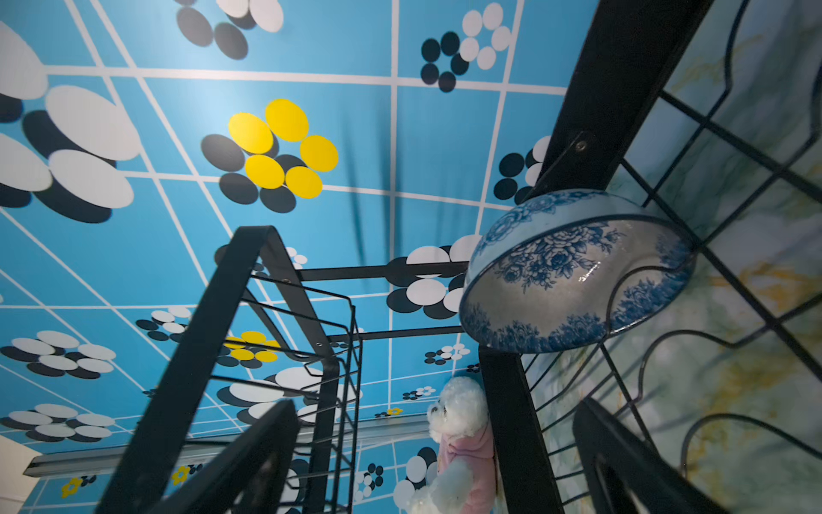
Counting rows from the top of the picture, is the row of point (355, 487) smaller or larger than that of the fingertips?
Larger
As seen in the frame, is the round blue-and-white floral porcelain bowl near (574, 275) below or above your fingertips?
Above
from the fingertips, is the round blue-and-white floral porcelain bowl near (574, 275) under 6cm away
Nope
